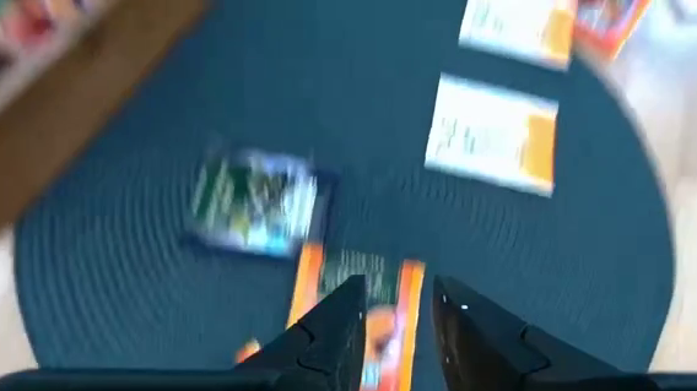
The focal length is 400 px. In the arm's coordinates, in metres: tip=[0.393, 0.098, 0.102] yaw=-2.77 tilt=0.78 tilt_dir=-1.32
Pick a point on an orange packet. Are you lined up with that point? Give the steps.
Orange packet: at (390, 349)
Spot straight below the gripper: (361, 345)
Offset right in the picture ≈ 0.015 m
Offset up in the picture ≈ -0.003 m
Picture right, in the arm's axes = (cos(yaw), sin(yaw)) = (cos(-2.77), sin(-2.77)) = (-0.932, -0.363)
Picture up, in the arm's axes = (-sin(yaw), cos(yaw)) = (0.363, -0.932)
Move = offset right × picture right + offset up × picture up = 0.015 × (-0.932, -0.363) + (-0.003) × (0.363, -0.932) = (-0.015, -0.003) m
Goal = tip + move = (0.393, 0.098) + (-0.015, -0.003) = (0.378, 0.095) m
Distance to move = √((-0.015)² + (-0.003)²) = 0.015 m
Lined up (within 0.02 m)? 0.015 < 0.02, so yes
